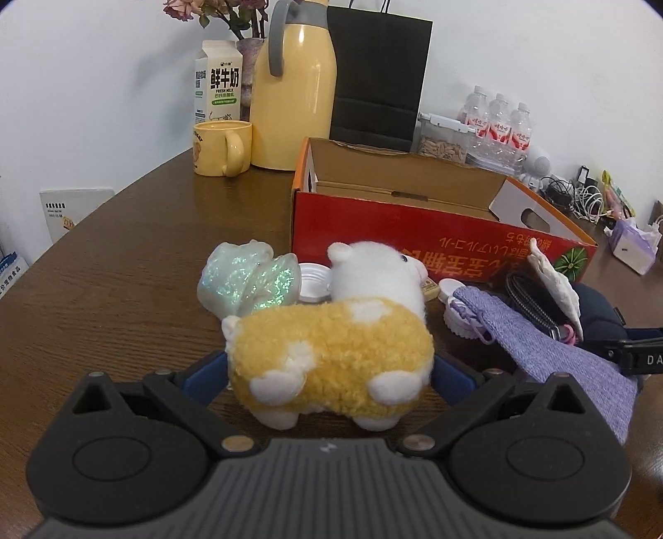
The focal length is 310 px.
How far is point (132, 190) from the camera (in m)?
0.373
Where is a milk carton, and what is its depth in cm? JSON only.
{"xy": [219, 59], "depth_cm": 42.8}
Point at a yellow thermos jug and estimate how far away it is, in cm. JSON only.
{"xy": [295, 64], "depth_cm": 37.9}
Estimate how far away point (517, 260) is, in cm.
25.0
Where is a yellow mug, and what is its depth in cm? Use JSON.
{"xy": [222, 143], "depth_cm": 39.9}
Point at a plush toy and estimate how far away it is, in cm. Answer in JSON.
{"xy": [355, 356], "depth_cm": 12.3}
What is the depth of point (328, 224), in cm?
22.7
